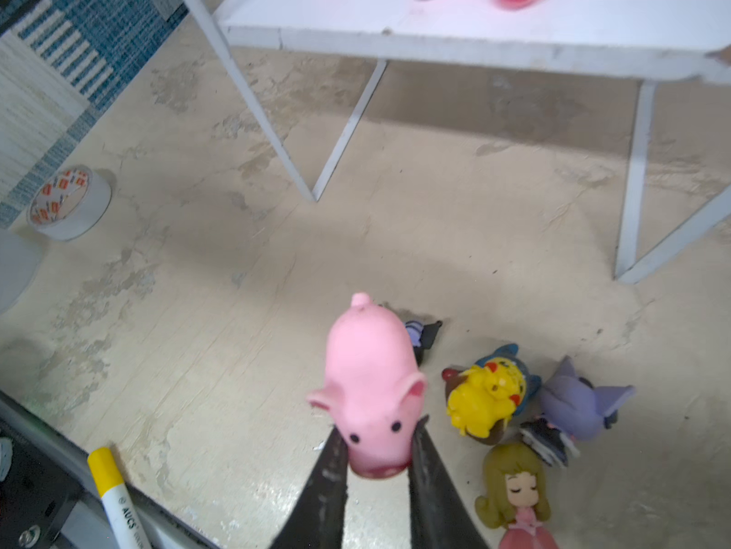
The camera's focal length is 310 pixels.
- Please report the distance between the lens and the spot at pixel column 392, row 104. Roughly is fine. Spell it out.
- thirty-six centimetres
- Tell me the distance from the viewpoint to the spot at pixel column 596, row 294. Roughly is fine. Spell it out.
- twenty-three centimetres
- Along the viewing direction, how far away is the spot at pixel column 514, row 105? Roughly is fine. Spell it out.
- thirty-two centimetres
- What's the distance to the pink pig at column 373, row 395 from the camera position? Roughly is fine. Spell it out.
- eight centimetres
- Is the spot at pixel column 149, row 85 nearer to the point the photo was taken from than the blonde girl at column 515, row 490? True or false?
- false
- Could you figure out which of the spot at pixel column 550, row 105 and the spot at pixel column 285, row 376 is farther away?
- the spot at pixel column 550, row 105
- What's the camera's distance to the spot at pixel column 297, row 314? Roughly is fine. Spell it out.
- twenty-eight centimetres
